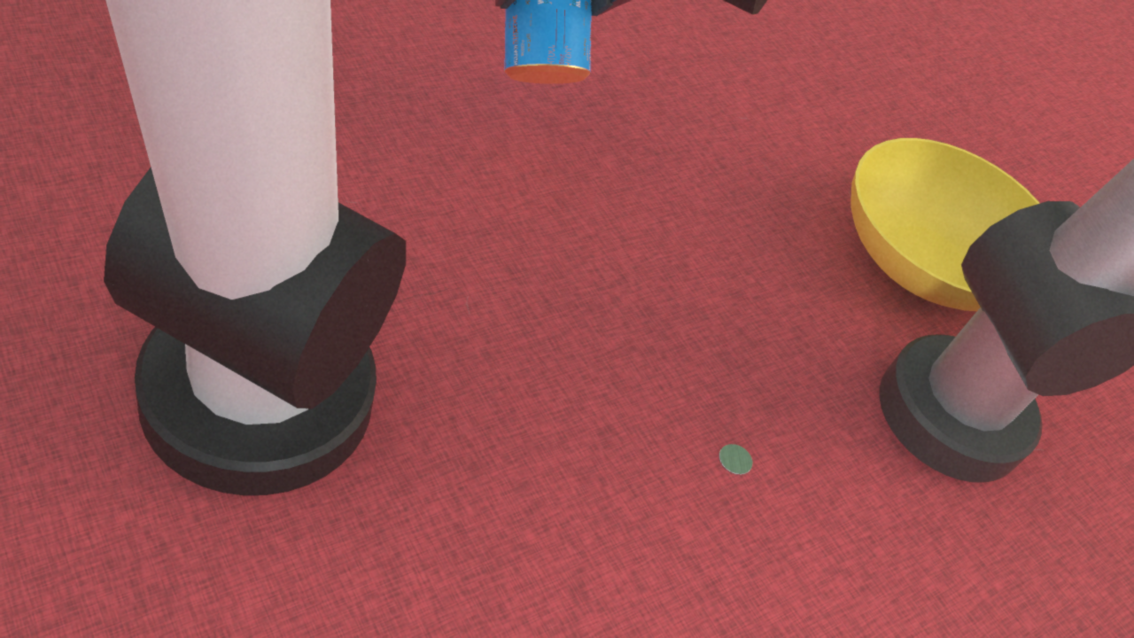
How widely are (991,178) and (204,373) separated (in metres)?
0.692

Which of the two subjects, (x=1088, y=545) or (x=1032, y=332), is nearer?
(x=1032, y=332)

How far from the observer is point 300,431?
610mm

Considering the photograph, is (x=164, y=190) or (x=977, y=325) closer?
(x=164, y=190)

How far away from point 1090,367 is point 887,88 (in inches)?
19.05

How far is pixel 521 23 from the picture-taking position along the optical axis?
0.774 meters

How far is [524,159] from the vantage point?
2.837 ft

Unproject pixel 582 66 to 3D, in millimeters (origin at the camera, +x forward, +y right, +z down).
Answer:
(784, 12, -191)

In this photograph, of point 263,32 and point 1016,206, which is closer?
point 263,32

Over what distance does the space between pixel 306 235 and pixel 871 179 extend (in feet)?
1.903

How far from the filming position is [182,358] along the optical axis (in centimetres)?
62.2

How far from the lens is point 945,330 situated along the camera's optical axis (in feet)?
2.804

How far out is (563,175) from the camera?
2.833 feet

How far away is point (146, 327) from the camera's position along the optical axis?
2.203ft

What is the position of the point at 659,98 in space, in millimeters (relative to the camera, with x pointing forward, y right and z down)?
(964, 86, -204)

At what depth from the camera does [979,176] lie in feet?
3.048

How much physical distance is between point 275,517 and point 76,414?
0.447ft
